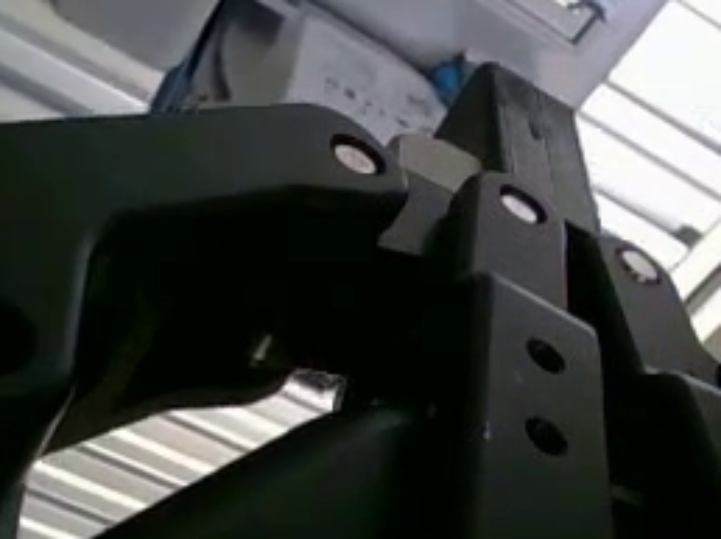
> What is the distance between the surface at (93,247) and the surface at (300,361), measured point to point (cm)?
3.0
> Pick the nearer of the surface at (490,339) and the surface at (255,18).
surface at (490,339)
> Work out how far the surface at (535,445) is from the camera's viewpoint. I need it in cm.
8.5
> Could you estimate how far the surface at (51,180) is from the camera (cm)?
8.8
> i need the depth for the surface at (93,247)
I need it in cm.
8.5
> Please report the distance between the lens and the surface at (57,241). I need it in cm.
8.3
> If I drew a straight line from the surface at (57,241) to the surface at (255,18), how long would it be (cm)?
26.3
> The surface at (300,361) — depth (cm)?
10.9
